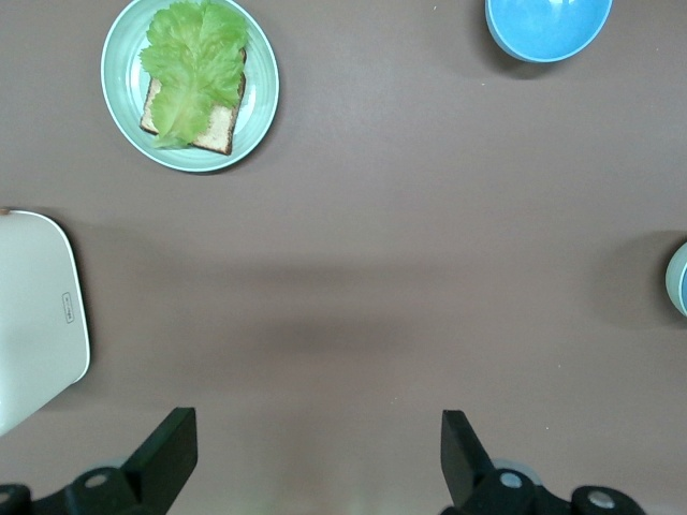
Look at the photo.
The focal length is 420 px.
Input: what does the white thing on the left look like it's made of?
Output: it looks like smooth, slightly shiny plastic.
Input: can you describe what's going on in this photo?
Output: it's a view down onto a plain greyish-brown surface, with a pale green plate holding bread and lettuce near the top left. a blue bowl sits at the top right, a small light blue round item is cut off at the right edge, and a white rounded object pokes in from the left. two black gripper parts show along the bottom.
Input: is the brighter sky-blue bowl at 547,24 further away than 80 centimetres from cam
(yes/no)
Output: no
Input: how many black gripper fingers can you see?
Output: two
